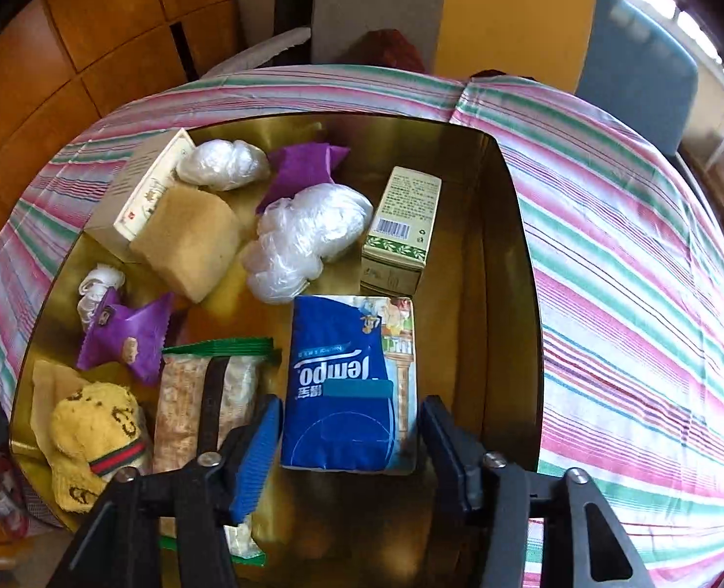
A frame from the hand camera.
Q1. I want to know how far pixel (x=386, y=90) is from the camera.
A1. About 29.3 cm

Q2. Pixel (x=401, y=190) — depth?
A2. About 15.7 cm

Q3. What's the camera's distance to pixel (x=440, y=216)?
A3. About 19.3 cm

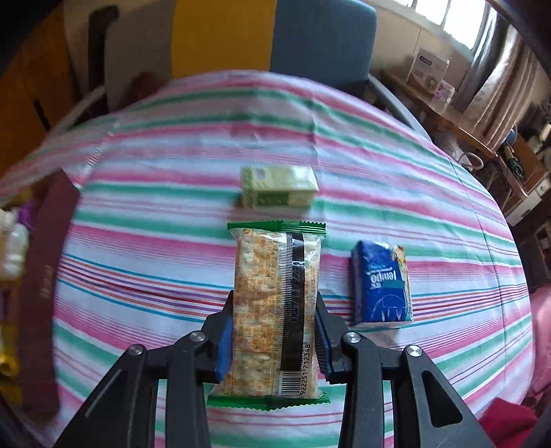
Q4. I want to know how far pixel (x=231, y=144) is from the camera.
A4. About 25.5 cm

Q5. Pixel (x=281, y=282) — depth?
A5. About 10.1 cm

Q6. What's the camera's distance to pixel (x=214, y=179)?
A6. About 22.6 cm

